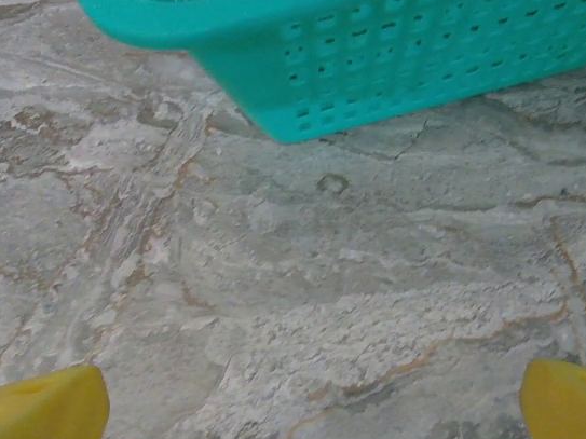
What depth does the camera see the point at <376, 182> at?
[a] 56 cm
[b] 19 cm
[c] 33 cm
b

Is the point at <87, 287> further away from the camera than the point at <344, 40>?
[a] No
[b] Yes
b

Of the two, the point at <428, 111> and the point at <273, 107>, which is closest to the camera?
[a] the point at <273, 107>
[b] the point at <428, 111>
a

what is distance of the point at <199, 398> to the camera
[a] 17 cm
[b] 41 cm
[c] 26 cm
[d] 11 cm
a

What is the depth value of the point at <307, 71>?
[a] 24 cm
[b] 15 cm
[c] 41 cm
b

Can you estimate how far the point at <87, 287> is from the point at <273, 107>?
[a] 12 cm
[b] 6 cm
a

